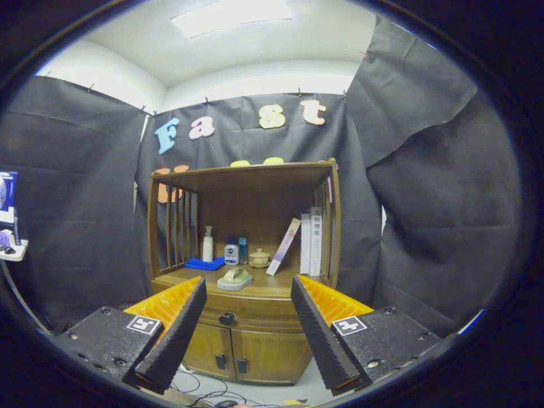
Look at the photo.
> How much further from the camera does the spot at (270,141) appear to be than the brown wooden cabinet at (248,340)?
~88.8 centimeters
> The spot at (291,80) — depth?
~175.4 centimeters
> The spot at (348,182) is how far from the camera?
~111.3 centimeters
